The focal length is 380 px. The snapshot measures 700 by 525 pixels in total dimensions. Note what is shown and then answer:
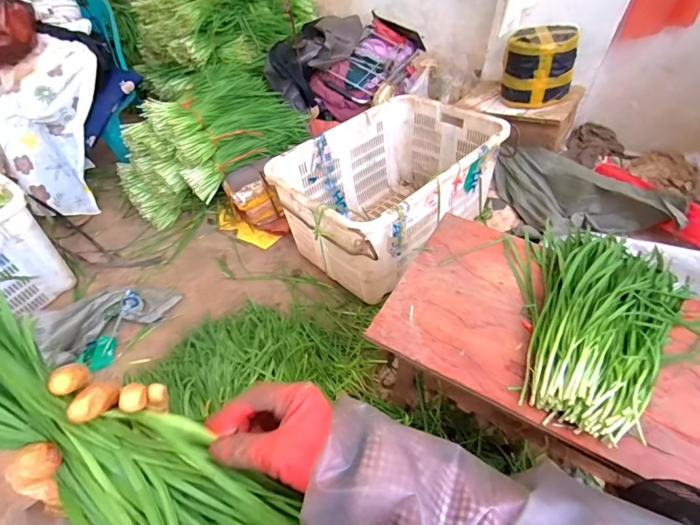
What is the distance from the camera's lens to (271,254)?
139.9 cm

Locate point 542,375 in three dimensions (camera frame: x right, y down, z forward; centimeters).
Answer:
(29.8, 17.5, 58.8)

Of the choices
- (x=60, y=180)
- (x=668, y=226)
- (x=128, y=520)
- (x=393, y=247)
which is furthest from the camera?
(x=60, y=180)

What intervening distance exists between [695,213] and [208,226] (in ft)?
5.624

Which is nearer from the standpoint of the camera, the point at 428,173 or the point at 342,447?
the point at 342,447

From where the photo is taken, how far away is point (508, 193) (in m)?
1.479

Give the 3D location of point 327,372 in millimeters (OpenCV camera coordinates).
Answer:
(-59, 284, 982)

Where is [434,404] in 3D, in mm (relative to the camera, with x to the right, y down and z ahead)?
(200, 335, 896)

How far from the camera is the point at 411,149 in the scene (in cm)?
161.6

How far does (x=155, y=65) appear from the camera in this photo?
1.804 m

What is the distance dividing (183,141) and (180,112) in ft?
0.306

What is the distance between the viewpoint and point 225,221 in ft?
5.050

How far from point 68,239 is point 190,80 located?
82.9cm

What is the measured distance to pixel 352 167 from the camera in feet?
4.772

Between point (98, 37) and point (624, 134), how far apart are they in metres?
2.511

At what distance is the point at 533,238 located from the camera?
1.259 metres

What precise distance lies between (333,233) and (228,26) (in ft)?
3.721

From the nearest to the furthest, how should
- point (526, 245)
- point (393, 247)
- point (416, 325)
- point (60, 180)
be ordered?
1. point (416, 325)
2. point (526, 245)
3. point (393, 247)
4. point (60, 180)

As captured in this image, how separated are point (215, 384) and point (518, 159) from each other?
1352 millimetres

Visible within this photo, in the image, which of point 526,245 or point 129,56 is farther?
point 129,56

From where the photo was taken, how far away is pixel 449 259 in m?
0.799

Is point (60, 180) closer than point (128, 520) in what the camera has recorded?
No

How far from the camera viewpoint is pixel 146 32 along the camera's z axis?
1.728 metres
